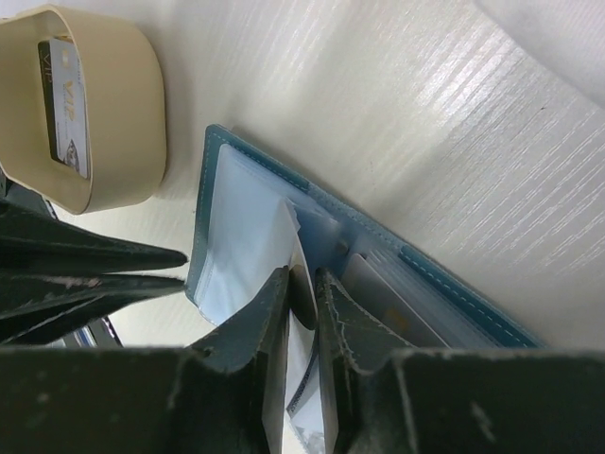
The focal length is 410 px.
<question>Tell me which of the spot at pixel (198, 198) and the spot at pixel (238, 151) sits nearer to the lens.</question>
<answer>the spot at pixel (238, 151)</answer>
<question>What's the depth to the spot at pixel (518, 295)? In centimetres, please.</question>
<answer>11.5cm</answer>
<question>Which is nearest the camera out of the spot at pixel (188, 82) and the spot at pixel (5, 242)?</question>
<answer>the spot at pixel (5, 242)</answer>
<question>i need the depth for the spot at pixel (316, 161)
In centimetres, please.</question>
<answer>15.5cm</answer>
